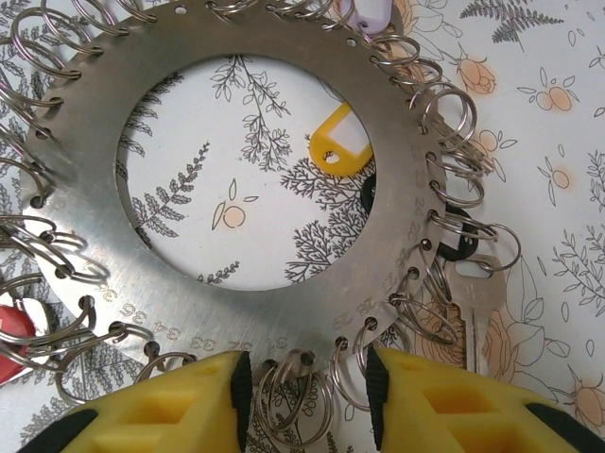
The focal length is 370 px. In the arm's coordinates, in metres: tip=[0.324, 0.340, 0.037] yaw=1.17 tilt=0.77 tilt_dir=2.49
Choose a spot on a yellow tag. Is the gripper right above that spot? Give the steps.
Yellow tag: pixel (340, 145)
Where the gripper would land: (294, 362)
Error right in the picture: about 0.017 m
Error up in the picture: about 0.075 m
Picture right, in the arm's axes = (cos(yaw), sin(yaw)) = (cos(1.17), sin(1.17)) = (0.390, 0.921)
Picture up, in the arm's axes = (-sin(yaw), cos(yaw)) = (-0.921, 0.390)
Move = error right * picture right + error up * picture up = 0.017 * (0.390, 0.921) + 0.075 * (-0.921, 0.390) = (-0.062, 0.045) m
Target = tip + move = (0.324, 0.340) + (-0.062, 0.045) = (0.262, 0.385) m
Length of the move = sqrt((-0.062)^2 + 0.045^2) = 0.077 m
Lined up (within 0.02 m)? 0.077 >= 0.02, so no
